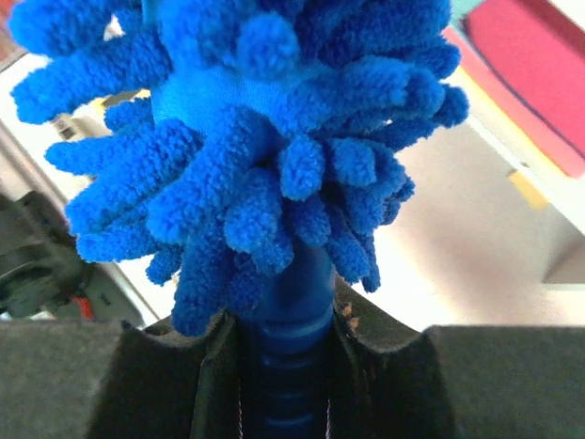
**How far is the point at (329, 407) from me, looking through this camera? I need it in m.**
Approximately 0.09 m.

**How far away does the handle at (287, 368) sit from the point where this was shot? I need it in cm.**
It's roughly 9 cm from the lens.

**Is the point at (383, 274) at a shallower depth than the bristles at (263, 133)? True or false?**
false

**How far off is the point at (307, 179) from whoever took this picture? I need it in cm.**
Roughly 6 cm from the viewpoint.

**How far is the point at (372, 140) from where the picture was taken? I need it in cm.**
Approximately 8 cm.

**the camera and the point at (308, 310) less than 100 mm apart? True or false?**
true

